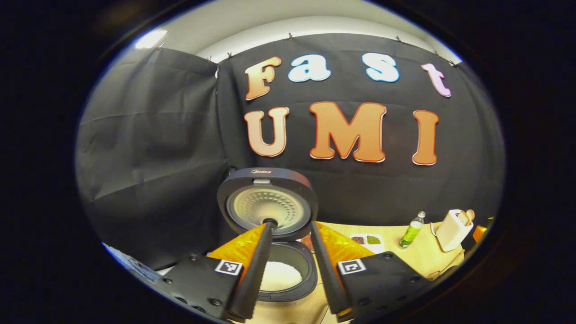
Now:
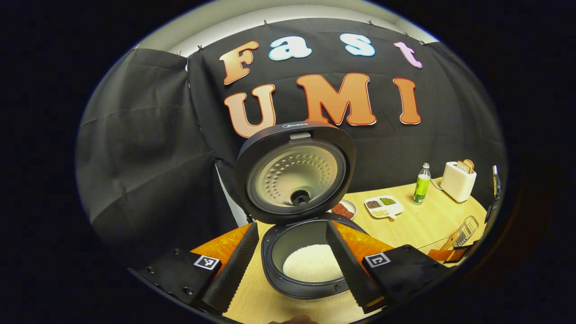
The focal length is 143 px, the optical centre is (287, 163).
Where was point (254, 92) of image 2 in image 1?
[270, 112]
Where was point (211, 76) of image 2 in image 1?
[237, 88]
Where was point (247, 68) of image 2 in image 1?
[268, 86]
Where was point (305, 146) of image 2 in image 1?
[268, 189]
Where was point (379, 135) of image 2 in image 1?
[385, 173]
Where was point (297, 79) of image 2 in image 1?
[311, 106]
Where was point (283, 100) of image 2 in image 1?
[295, 125]
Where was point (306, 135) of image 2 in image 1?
[267, 182]
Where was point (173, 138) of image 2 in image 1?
[194, 143]
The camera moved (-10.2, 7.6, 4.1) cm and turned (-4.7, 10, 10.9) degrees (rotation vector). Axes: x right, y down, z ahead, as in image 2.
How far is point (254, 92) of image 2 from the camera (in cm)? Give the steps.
Same point in image 1: (270, 112)
Lens distortion: too large to triangulate
Depth by eye ≈ 64.0 cm
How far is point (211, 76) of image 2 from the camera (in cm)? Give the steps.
Same point in image 1: (237, 88)
Lens distortion: too large to triangulate
Depth by eye ≈ 67.4 cm
